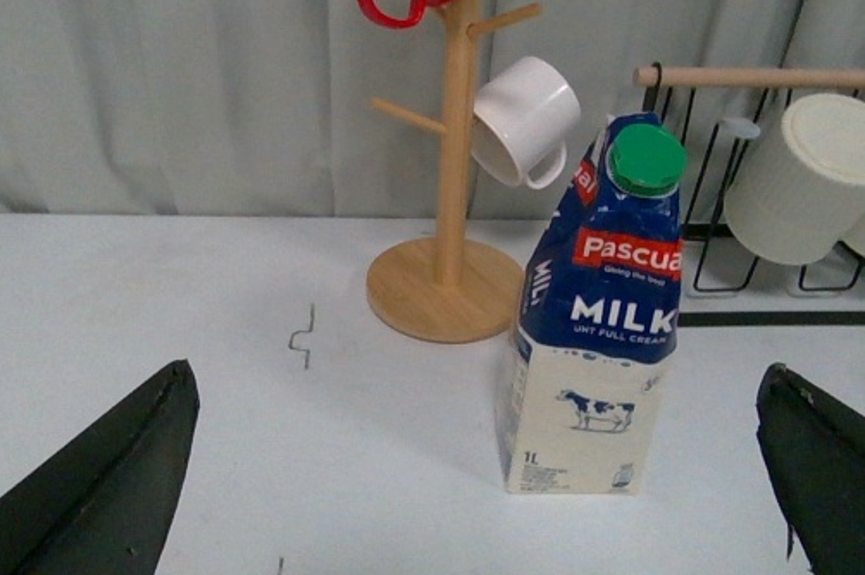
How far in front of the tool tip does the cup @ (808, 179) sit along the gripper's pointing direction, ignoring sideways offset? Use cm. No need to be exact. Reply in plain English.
The cup @ (808, 179) lies ahead of the gripper tips, along the gripper axis, by 30cm.
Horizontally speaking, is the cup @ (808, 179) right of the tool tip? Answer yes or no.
yes
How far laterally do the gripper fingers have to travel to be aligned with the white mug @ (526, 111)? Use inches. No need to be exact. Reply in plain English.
To line the gripper up with the white mug @ (526, 111), it needs to move 3in to the right.
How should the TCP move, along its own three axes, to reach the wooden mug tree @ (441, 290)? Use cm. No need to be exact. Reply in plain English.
The TCP reaches the wooden mug tree @ (441, 290) after a tool-frame translation of 2cm to the right, 24cm down and 35cm forward.
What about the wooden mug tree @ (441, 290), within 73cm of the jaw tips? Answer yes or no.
yes
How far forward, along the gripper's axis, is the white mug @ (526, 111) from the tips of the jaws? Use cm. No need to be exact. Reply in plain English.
Only counting the approach direction, the white mug @ (526, 111) is forward of the fingertip plane by 37cm.
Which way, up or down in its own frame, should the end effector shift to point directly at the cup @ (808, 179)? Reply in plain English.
For pointing at the cup @ (808, 179), the required vertical shift in the gripper's own frame is down.
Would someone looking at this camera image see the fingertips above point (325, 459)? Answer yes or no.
Yes.
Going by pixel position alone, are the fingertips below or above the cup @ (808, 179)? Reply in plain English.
The fingertips appear below the cup @ (808, 179) in the 2D image.
